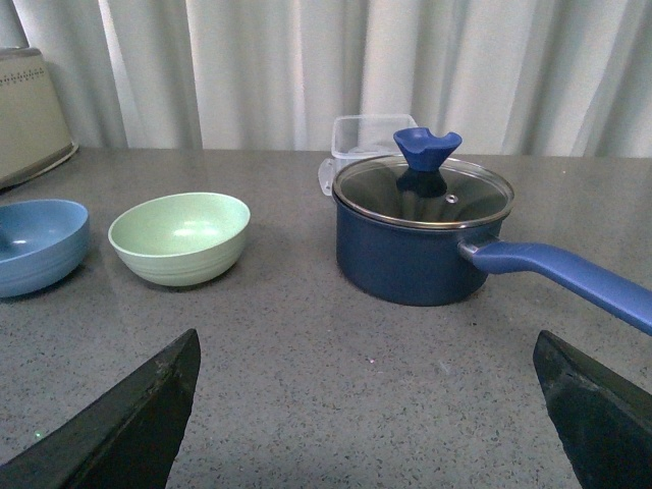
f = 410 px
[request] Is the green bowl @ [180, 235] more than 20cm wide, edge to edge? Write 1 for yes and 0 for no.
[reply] 0
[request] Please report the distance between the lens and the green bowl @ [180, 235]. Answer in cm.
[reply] 45.2
